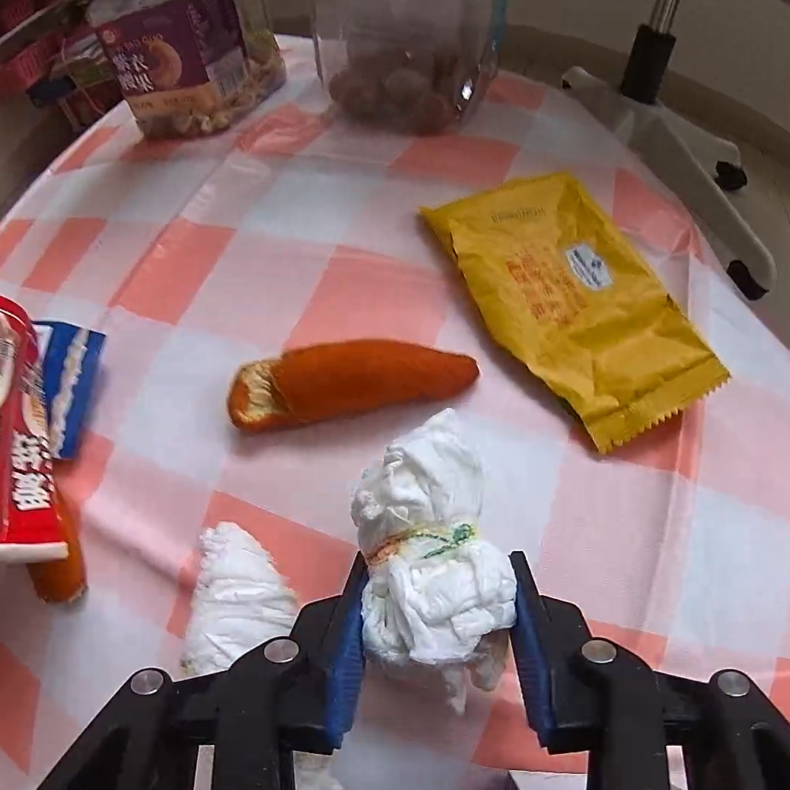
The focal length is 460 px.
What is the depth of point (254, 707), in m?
0.062
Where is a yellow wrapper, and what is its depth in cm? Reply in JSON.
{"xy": [569, 290], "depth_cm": 16.2}
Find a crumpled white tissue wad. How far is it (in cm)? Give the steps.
Location: (437, 563)
Opposite edges: (368, 569), (507, 556)
Apparent size = √((507 - 368)² + (569 - 556)²) = 140 px
True size ≈ 3.2 cm
Distance = focal length · true size / apparent size = 460 · 3.2 / 140 = 10.5 cm
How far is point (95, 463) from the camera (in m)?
0.145
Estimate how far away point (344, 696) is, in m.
0.077
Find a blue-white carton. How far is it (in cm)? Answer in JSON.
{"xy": [71, 386], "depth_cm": 13.8}
